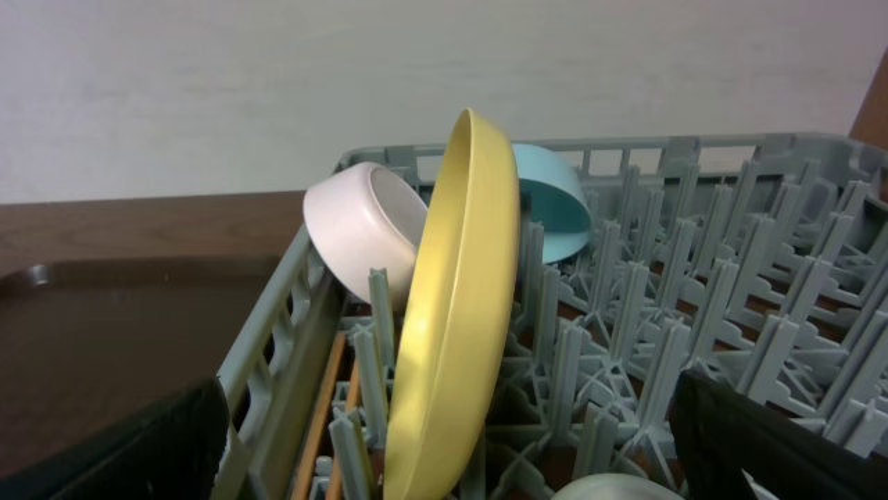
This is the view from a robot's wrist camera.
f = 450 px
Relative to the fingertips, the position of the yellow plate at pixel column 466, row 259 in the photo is higher.
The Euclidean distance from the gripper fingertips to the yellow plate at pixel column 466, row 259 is 0.058 m.
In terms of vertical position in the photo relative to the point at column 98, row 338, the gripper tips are further down.
